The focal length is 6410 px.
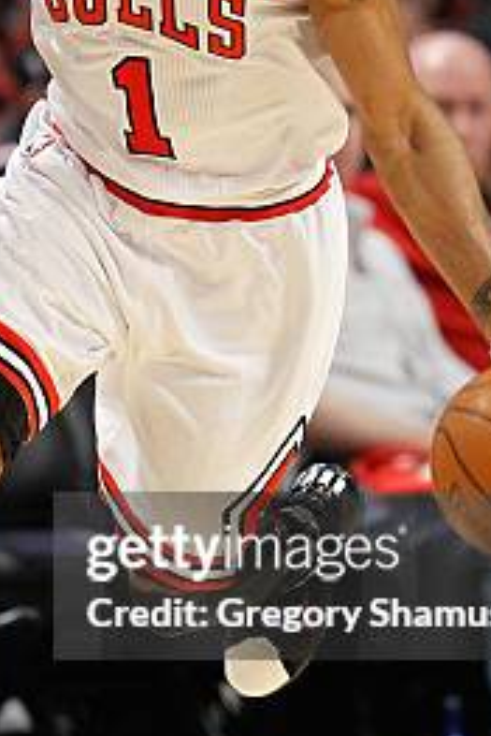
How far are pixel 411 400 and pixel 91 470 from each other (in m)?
0.88

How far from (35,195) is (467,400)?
78cm

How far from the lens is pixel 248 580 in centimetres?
1165

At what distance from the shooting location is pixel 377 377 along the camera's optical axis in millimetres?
15544

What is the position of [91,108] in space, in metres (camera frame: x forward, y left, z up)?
(10.57, 0.25, 0.43)

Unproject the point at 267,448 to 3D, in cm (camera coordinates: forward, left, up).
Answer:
(1124, -4, -14)

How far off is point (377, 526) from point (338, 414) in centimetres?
49

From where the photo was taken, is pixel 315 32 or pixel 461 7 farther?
pixel 461 7

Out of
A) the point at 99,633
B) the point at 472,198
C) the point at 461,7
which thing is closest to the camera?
the point at 472,198

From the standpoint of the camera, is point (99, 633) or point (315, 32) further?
point (99, 633)

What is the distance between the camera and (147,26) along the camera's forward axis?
1034 cm

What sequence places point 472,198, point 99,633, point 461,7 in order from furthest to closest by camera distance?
point 461,7
point 99,633
point 472,198

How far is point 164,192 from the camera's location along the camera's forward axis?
417 inches

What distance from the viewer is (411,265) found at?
16.1m

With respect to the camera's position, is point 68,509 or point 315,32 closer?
point 315,32

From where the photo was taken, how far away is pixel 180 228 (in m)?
10.6

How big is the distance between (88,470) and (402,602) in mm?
803

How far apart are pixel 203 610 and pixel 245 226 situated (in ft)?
11.9

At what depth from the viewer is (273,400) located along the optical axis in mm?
11096

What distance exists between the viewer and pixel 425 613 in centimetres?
1513

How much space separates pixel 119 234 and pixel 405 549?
14.8 feet

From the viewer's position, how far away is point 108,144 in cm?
1058

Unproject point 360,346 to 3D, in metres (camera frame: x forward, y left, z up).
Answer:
(15.57, -0.28, 0.05)
